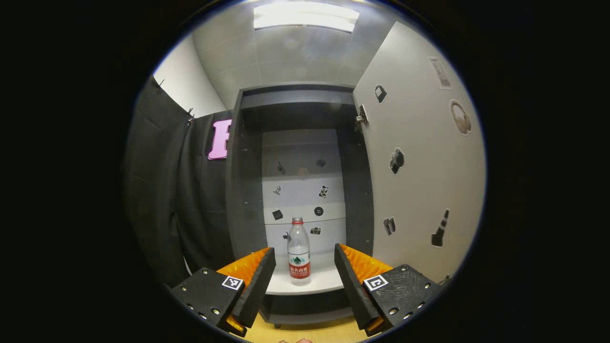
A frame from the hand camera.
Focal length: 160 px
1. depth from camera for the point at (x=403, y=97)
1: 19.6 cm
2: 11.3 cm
1: 19.6 cm
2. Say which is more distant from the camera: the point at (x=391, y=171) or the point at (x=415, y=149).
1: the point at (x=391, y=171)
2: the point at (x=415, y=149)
1: the point at (x=391, y=171)
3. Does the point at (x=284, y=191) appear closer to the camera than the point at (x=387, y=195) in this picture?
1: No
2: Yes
1: No
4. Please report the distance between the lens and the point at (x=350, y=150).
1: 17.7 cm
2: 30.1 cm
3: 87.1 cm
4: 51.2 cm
4: 51.2 cm
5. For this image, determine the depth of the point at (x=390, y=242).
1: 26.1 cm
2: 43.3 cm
1: 26.1 cm
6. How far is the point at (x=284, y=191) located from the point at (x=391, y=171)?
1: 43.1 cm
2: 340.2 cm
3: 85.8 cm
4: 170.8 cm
1: 43.1 cm
